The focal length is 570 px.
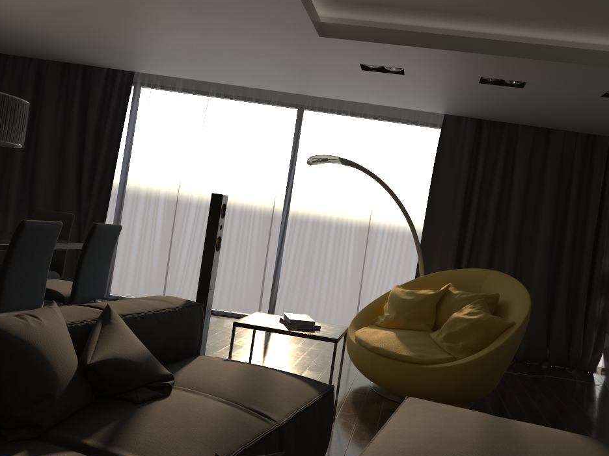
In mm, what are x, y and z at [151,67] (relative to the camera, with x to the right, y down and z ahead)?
(-1535, -1619, 5926)

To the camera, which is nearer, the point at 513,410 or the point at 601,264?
the point at 513,410

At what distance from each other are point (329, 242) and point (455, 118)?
6.33ft

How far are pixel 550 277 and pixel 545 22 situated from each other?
3.22 m

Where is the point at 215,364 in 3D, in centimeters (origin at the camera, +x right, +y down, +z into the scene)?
(-42, 65, 279)

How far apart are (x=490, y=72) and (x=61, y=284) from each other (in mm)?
3495

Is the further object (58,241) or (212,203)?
(58,241)

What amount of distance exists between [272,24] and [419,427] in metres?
2.88

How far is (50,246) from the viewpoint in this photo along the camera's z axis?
3.62 meters

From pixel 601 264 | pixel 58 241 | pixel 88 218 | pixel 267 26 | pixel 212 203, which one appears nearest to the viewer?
pixel 212 203

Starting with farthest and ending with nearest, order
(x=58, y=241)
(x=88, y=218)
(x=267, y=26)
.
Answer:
1. (x=88, y=218)
2. (x=58, y=241)
3. (x=267, y=26)

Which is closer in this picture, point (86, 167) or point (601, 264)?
point (601, 264)

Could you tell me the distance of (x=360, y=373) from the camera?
15.5ft

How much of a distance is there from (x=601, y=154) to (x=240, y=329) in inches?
164

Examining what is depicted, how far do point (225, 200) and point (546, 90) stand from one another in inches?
108

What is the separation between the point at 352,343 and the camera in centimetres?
437

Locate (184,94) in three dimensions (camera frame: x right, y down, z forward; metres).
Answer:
(-1.35, -1.52, 6.64)

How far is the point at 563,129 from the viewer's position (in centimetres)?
564

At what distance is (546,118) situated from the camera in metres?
5.31

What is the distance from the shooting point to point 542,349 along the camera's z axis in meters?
5.94

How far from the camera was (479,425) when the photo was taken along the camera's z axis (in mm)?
2319

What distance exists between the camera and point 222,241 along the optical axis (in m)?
6.61

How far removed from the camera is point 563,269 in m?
5.81
